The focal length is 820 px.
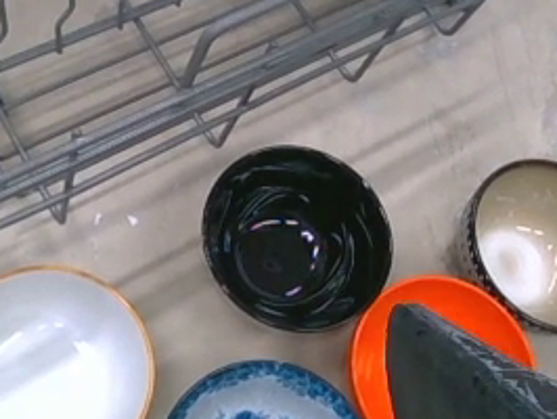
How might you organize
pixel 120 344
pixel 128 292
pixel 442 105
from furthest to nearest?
pixel 442 105 > pixel 128 292 > pixel 120 344

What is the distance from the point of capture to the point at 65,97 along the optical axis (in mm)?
523

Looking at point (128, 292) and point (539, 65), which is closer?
point (128, 292)

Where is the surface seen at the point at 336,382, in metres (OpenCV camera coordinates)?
(0.034, 0.106, 0.510)

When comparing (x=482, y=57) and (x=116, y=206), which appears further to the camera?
(x=482, y=57)

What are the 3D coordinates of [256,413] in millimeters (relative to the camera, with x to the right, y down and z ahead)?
(-14, 117, 472)

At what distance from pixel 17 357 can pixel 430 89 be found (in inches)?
13.77

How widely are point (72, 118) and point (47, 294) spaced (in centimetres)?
13.1

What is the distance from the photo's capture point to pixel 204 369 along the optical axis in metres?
0.491

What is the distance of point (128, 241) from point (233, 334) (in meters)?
0.086

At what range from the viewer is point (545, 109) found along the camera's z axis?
2.080 feet

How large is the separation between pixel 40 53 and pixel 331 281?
242 mm

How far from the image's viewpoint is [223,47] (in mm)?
568

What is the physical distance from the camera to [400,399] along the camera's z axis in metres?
0.142

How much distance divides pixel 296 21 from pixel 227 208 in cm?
18.2

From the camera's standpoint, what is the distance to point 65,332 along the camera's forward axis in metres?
0.456

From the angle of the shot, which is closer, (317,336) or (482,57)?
(317,336)

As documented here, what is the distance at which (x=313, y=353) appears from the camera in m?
0.513

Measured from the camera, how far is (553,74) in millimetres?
649

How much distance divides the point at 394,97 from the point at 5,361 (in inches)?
12.88

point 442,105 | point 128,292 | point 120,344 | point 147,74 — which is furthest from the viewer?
point 442,105

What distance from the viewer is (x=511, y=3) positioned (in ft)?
2.177

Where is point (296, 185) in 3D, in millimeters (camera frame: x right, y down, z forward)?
(10, -15, 506)
